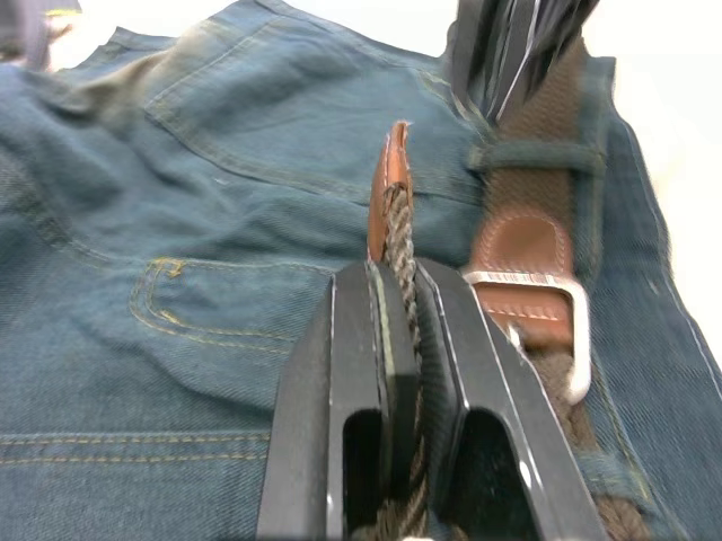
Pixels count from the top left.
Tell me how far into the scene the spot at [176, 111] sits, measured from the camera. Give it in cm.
~22.5 cm

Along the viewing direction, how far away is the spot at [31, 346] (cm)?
~14.0 cm

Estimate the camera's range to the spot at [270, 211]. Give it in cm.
~19.4 cm

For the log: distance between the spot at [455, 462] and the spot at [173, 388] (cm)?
~8.7 cm

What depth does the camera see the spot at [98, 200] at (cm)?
~19.2 cm

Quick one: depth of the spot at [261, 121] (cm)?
~23.6 cm

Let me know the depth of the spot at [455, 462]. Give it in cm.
~6.1 cm

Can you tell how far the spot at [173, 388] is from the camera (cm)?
~12.0 cm

